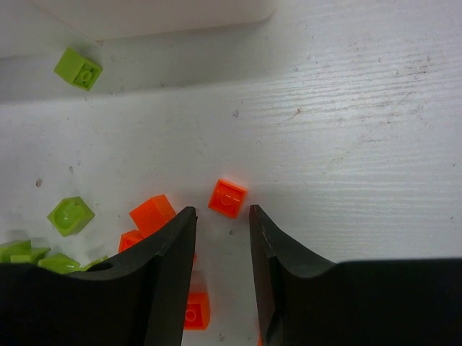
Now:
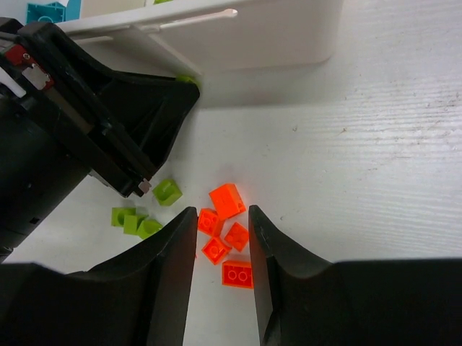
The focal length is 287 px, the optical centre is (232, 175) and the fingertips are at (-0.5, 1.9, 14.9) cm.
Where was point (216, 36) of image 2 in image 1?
out of view
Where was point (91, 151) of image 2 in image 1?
out of view
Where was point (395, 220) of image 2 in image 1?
[368, 219]
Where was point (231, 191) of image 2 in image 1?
[161, 204]
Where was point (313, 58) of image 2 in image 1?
[251, 16]
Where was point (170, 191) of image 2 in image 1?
[75, 213]
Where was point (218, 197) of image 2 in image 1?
[143, 215]
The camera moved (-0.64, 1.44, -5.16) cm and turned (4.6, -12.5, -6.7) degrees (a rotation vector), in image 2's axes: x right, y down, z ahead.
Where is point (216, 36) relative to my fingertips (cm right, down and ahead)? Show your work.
In image 1: out of view, so can't triangulate
Estimated depth ≈ 15.9 cm
Right of the camera = (x - centre x) × depth / focal length = (216 - 232) × 15.9 / 287 = -0.9 cm
Down from the camera = (y - centre y) × depth / focal length = (36 - 175) × 15.9 / 287 = -7.7 cm
Offset = (right, down, depth) - fingertips = (-0.9, -7.7, 15.9) - (-0.5, 1.9, 14.9) = (-0.4, -9.6, 1.0) cm
Between the fingers? no
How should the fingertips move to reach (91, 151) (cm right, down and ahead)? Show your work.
In image 1: out of view, so can't triangulate
Estimated depth ≈ 14.0 cm
Right of the camera = (x - centre x) × depth / focal length = (91 - 232) × 14.0 / 287 = -6.9 cm
Down from the camera = (y - centre y) × depth / focal length = (151 - 175) × 14.0 / 287 = -1.2 cm
Offset = (right, down, depth) - fingertips = (-6.9, -1.2, 14.0) - (-0.5, 1.9, 14.9) = (-6.4, -3.1, -0.9) cm
Between the fingers? no
